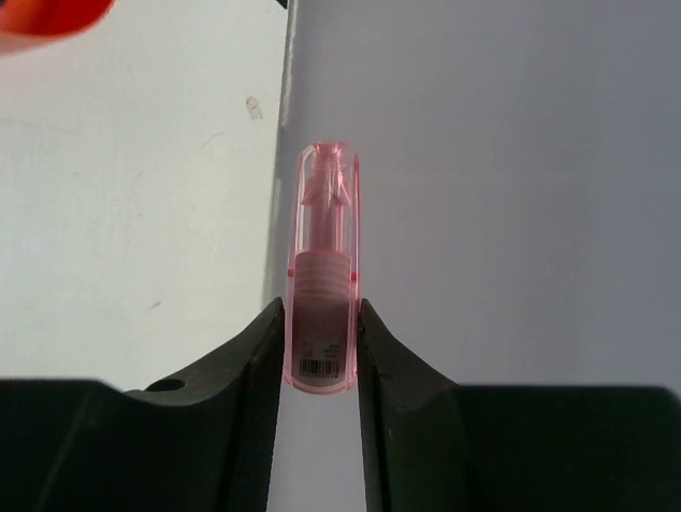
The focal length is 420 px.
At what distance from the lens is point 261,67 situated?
52.7 cm

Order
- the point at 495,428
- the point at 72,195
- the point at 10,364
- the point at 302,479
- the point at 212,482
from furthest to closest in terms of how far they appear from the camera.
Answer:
the point at 302,479
the point at 72,195
the point at 10,364
the point at 212,482
the point at 495,428

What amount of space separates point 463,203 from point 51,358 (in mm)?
428

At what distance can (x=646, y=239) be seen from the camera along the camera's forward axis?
0.407 meters

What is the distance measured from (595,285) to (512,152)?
16.6 cm

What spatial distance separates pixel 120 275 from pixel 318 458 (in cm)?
34.8

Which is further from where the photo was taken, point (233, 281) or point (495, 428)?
point (233, 281)

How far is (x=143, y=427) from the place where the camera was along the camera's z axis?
0.148 feet

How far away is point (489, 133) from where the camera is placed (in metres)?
0.481

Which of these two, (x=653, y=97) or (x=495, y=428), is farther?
(x=653, y=97)

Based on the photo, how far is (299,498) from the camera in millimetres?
557

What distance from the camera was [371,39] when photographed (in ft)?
1.827

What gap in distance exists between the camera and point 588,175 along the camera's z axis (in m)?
0.433

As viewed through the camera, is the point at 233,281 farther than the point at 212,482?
Yes

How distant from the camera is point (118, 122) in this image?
14.27 inches

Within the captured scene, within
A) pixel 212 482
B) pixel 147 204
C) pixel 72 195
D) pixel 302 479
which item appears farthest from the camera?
pixel 302 479

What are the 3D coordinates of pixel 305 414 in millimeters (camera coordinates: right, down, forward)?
(-47, 213, 561)

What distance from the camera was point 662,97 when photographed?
41.0 cm

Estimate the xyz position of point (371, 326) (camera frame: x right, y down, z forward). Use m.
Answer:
(0.008, 0.019, 0.116)

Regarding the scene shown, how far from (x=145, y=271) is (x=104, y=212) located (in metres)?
0.067

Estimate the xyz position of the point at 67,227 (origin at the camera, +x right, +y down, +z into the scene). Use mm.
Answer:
(-216, -23, 329)

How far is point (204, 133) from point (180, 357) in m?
0.240

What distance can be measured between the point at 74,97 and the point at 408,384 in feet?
1.200
